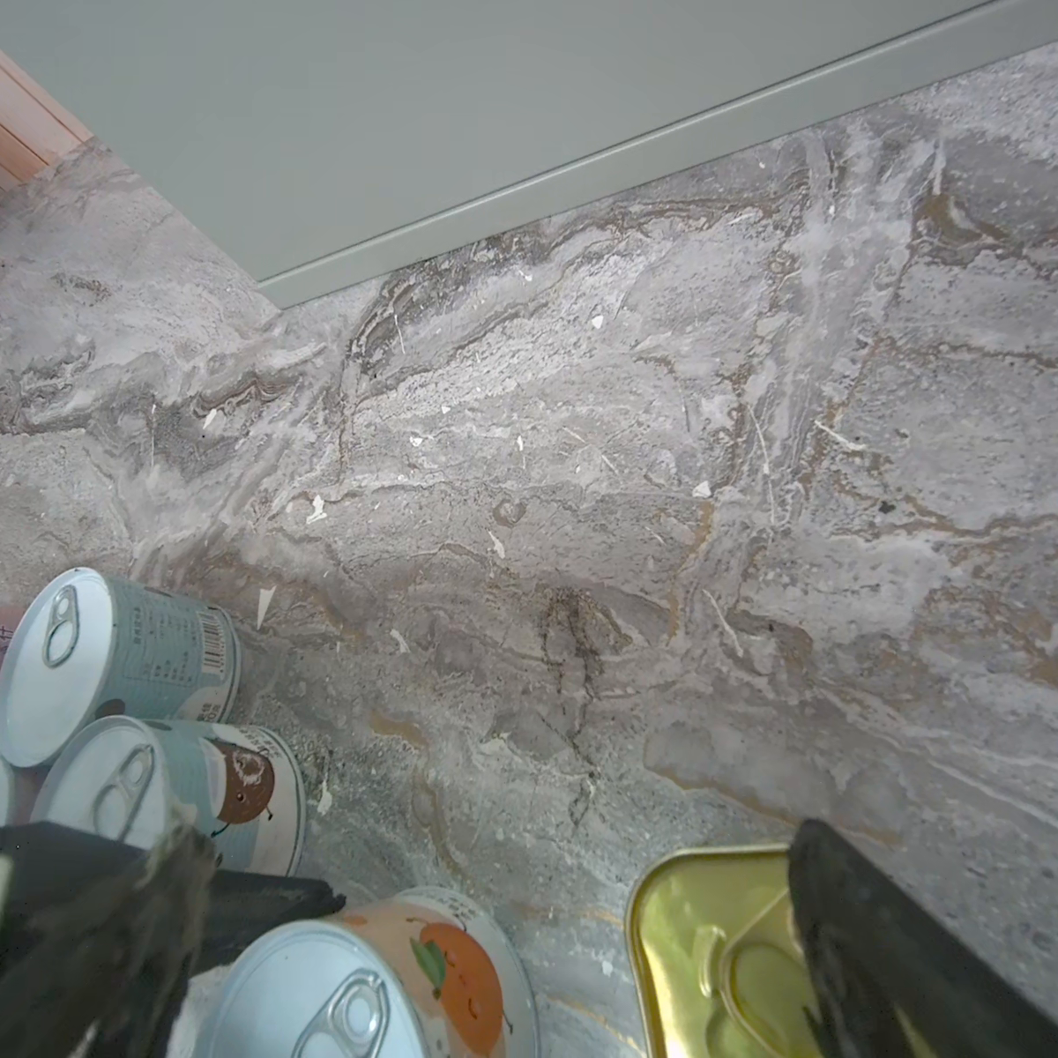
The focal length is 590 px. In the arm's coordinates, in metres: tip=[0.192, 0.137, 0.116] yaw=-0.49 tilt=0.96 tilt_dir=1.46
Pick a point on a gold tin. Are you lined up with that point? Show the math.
Gold tin: pixel (707, 923)
Spot straight below the gripper: (648, 819)
Gap right in the picture ≈ 0.022 m
Gap up in the picture ≈ -0.016 m
Picture right, in the arm's axes = (cos(yaw), sin(yaw)) = (cos(-0.49), sin(-0.49)) = (0.882, -0.471)
Picture up, in the arm's axes = (-sin(yaw), cos(yaw)) = (0.471, 0.882)
Move = gap right × picture right + gap up × picture up = 0.022 × (0.882, -0.471) + (-0.016) × (0.471, 0.882) = (0.012, -0.024) m
Goal = tip + move = (0.192, 0.137) + (0.012, -0.024) = (0.204, 0.113) m
Length of the move = √(0.012² + (-0.024)²) = 0.027 m
Lined up (within 0.02 m)? 0.027 ≥ 0.02, so no
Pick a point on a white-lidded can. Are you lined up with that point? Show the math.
White-lidded can: pixel (137, 777)
Spot straight below the gripper: (648, 819)
Gap right in the picture ≈ -0.156 m
Gap up in the picture ≈ 0.013 m
Picture right, in the arm's axes = (cos(yaw), sin(yaw)) = (cos(-0.49), sin(-0.49)) = (0.882, -0.471)
Picture up, in the arm's axes = (-sin(yaw), cos(yaw)) = (0.471, 0.882)
Move = gap right × picture right + gap up × picture up = -0.156 × (0.882, -0.471) + 0.013 × (0.471, 0.882) = (-0.131, 0.085) m
Goal = tip + move = (0.192, 0.137) + (-0.131, 0.085) = (0.061, 0.222) m
Length of the move = √((-0.131)² + 0.085²) = 0.156 m
Lined up (within 0.02 m)? 0.156 ≥ 0.02, so no
